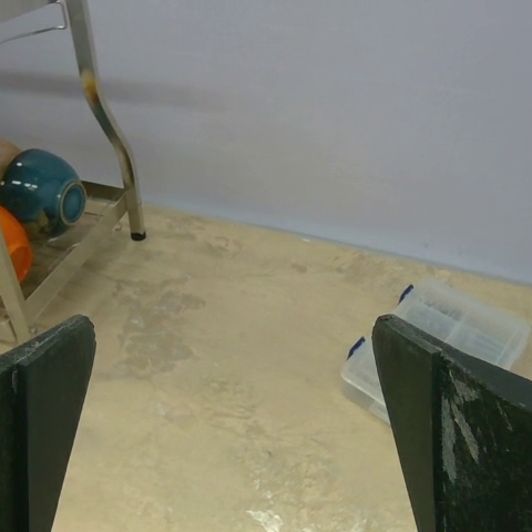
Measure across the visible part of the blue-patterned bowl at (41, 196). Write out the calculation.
Actual span ~ 10.4 cm
Edge pixels: (13, 160), (70, 225)
Apparent span = sqrt((70 - 13)**2 + (225 - 160)**2) = 86 px
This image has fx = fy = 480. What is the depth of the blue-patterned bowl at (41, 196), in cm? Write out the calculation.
Distance from the camera = focal length * actual span / apparent span = 480 * 10.4 / 86 = 58.0 cm
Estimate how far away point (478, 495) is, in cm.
8.6
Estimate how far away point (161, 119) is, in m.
0.741
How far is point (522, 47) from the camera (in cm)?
53.5
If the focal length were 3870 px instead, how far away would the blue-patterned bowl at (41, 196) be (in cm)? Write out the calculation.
Distance from the camera = focal length * actual span / apparent span = 3870 * 10.4 / 86 = 468.0 cm
